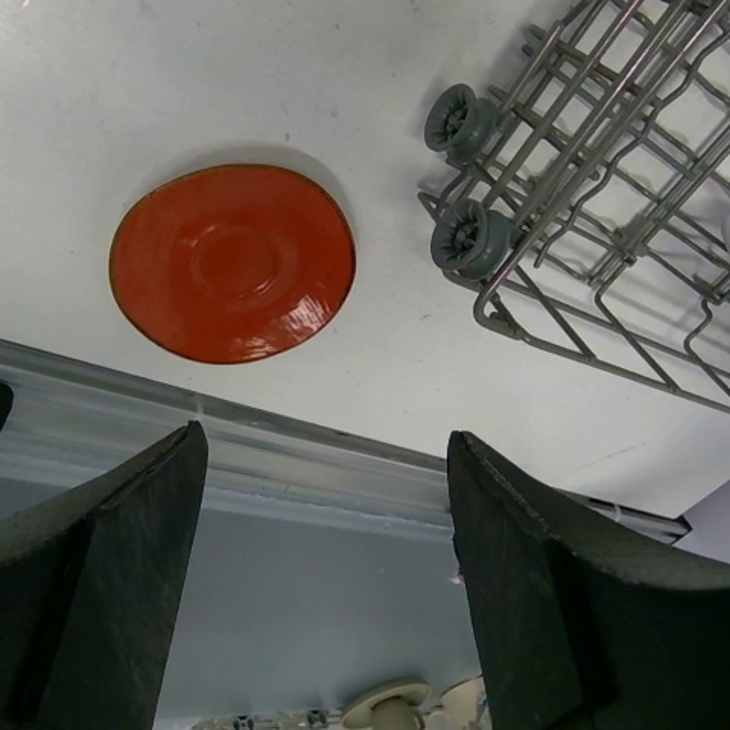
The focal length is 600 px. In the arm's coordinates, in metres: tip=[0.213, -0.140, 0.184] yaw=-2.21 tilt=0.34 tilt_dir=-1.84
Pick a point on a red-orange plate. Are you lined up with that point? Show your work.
Red-orange plate: pixel (231, 266)
Spot straight below the gripper: (224, 168)
Error right in the picture ≈ -0.003 m
Error up in the picture ≈ -0.057 m
Picture right, in the arm's axes = (cos(yaw), sin(yaw)) = (cos(-2.21), sin(-2.21)) = (-0.597, -0.803)
Picture up, in the arm's axes = (-sin(yaw), cos(yaw)) = (0.803, -0.597)
Move = error right · picture right + error up · picture up = -0.003 · (-0.597, -0.803) + (-0.057) · (0.803, -0.597) = (-0.044, 0.036) m
New position = tip + move = (0.213, -0.140) + (-0.044, 0.036) = (0.169, -0.104) m
Distance to move = √((-0.044)² + 0.036²) = 0.057 m
Lined up (within 0.02 m)? 0.057 ≥ 0.02, so no
